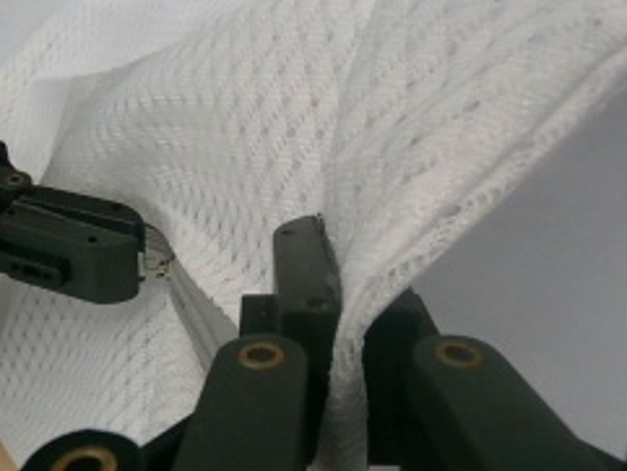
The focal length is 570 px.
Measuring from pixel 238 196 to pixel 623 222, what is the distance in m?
0.10

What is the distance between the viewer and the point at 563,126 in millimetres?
88

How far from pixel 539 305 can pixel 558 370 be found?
16 mm

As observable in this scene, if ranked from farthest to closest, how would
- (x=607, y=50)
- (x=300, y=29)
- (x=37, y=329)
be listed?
(x=37, y=329) → (x=300, y=29) → (x=607, y=50)

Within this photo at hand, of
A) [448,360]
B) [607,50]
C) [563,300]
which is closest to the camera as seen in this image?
[448,360]

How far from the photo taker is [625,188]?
0.458 ft

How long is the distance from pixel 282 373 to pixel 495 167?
0.04 m

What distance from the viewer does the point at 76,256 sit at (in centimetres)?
16.2

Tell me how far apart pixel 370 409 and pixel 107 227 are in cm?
12.1

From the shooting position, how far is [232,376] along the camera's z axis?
6.7 cm

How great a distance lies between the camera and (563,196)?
0.482 feet

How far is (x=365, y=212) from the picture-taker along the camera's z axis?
98 mm

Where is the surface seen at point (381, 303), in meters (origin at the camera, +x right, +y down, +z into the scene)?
(0.010, 0.010, 0.083)

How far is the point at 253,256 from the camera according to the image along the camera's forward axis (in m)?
0.17

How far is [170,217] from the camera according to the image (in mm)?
193

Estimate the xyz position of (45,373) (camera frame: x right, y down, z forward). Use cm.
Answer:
(-10.9, 5.6, 22.3)

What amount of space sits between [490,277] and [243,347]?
0.305ft

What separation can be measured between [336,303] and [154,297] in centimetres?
13.0

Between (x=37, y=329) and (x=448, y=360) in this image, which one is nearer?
(x=448, y=360)

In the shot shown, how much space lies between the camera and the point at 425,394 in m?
0.07

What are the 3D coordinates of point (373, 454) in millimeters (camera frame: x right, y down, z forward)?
(9, 32, 83)

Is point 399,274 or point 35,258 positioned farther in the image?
point 35,258
